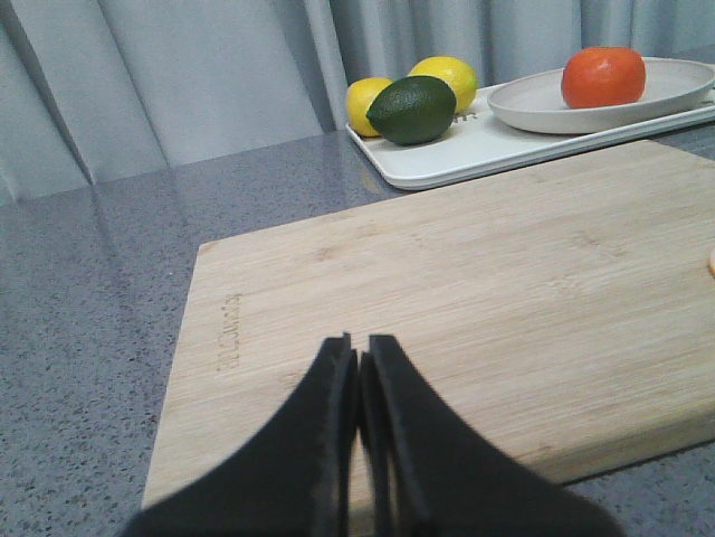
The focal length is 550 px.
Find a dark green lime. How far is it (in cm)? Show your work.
Pixel: (410, 112)
Edge pixels: (386, 138), (442, 82)
Size in pixels = sqrt((442 - 386)**2 + (138 - 82)**2) = 79 px
True size ~ 7.4 cm
Distance from the camera = focal length * true size / size in pixels = 550 * 7.4 / 79 = 51.5 cm
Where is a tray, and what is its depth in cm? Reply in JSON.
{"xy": [480, 145], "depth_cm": 50.2}
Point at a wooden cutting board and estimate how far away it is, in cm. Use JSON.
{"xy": [544, 290], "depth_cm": 24.6}
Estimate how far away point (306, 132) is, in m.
0.673
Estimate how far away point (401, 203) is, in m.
0.374
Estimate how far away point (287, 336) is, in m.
0.249
